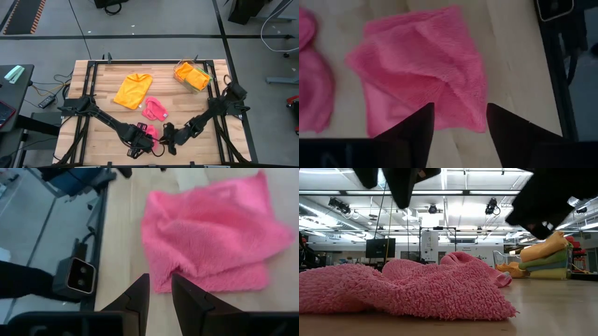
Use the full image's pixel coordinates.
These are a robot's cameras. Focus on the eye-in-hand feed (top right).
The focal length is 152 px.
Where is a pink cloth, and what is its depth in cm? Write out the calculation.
Location: (420, 84)
Edges: (362, 84), (482, 67)
Size in the image = √((482 - 362)² + (84 - 67)²) = 121 px
Physical size ≈ 14.7 cm
Distance from the camera = focal length × physical size / size in the image = 152 × 14.7 / 121 = 18.5 cm
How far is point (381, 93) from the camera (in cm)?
17.6
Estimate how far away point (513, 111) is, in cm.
20.5
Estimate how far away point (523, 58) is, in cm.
19.3
